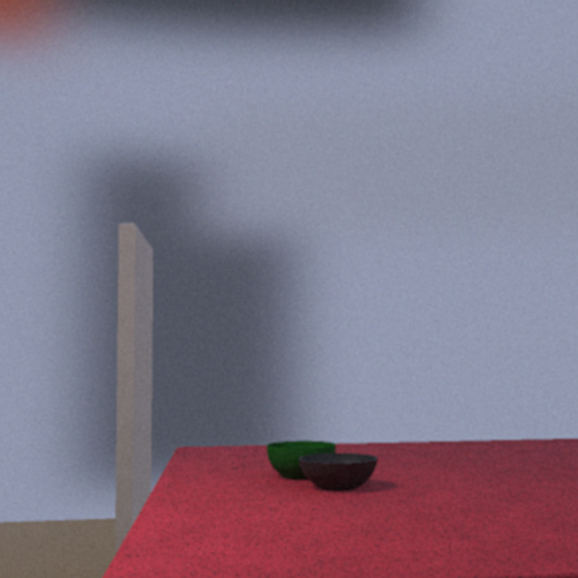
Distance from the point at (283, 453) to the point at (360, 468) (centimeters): 14 centimetres
